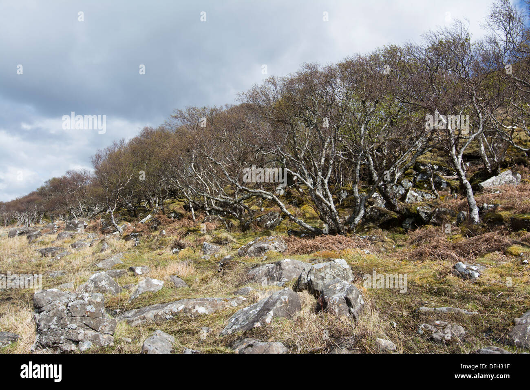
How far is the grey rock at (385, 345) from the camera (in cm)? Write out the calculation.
Edges: (375, 345), (395, 345)
Physical size ≈ 30.4 cm
Size in pixels = 395 − 375 = 20 px
Focal length ≈ 270 px
Depth = focal length × physical size / size in pixels = 270 × 30.4 / 20 = 410.4 cm
